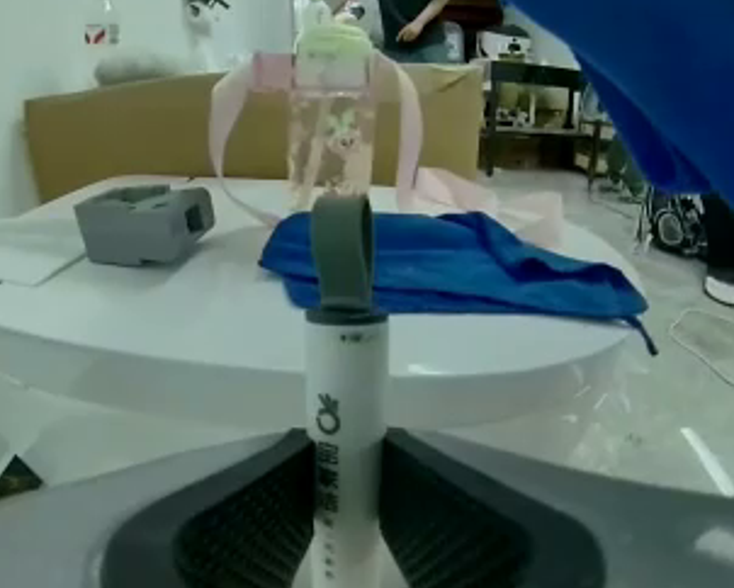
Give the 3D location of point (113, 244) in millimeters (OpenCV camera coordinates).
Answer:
(-200, -36, 252)

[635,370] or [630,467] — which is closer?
[630,467]

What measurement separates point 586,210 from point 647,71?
2425mm

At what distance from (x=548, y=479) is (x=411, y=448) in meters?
0.037

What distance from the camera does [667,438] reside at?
0.715 metres

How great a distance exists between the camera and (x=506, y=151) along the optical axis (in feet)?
9.952

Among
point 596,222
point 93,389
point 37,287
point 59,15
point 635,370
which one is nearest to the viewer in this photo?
point 93,389

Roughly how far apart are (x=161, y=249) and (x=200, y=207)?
51mm

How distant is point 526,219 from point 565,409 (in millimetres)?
240

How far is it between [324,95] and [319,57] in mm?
33

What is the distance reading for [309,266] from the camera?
0.872ft

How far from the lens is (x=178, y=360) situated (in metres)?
0.183

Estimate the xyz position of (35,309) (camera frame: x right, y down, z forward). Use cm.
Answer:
(-22.9, 1.7, 20.2)

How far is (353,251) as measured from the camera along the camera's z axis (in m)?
0.095

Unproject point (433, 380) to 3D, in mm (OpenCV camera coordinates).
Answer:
(34, 45, 188)

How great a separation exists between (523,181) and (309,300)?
290.3cm

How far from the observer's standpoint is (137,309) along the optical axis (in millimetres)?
217

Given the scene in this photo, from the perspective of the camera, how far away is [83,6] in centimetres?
55.6

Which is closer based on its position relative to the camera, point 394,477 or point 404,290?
point 394,477

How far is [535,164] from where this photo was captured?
3120 mm

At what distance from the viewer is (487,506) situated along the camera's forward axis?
71 mm

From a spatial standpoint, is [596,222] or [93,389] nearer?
[93,389]

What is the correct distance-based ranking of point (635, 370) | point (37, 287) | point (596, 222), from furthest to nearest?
point (596, 222), point (635, 370), point (37, 287)
